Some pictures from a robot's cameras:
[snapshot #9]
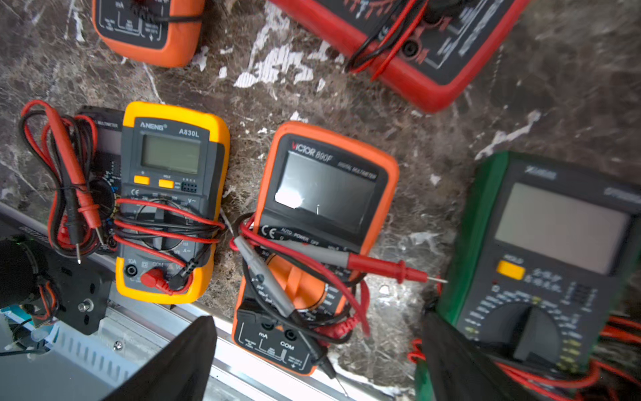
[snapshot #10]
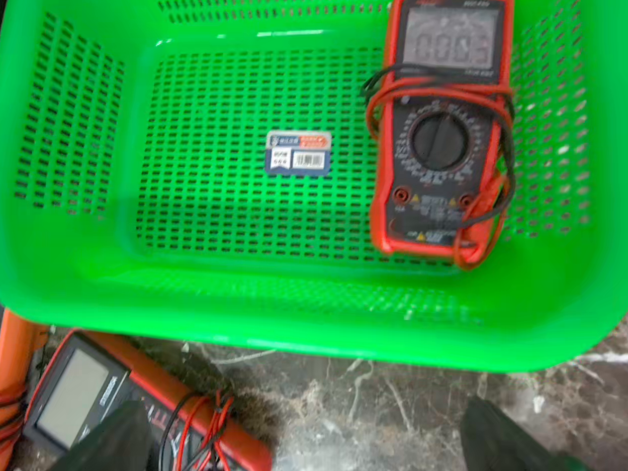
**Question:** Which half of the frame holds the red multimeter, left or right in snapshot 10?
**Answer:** Left.

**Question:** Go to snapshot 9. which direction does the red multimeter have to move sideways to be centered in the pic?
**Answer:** Left.

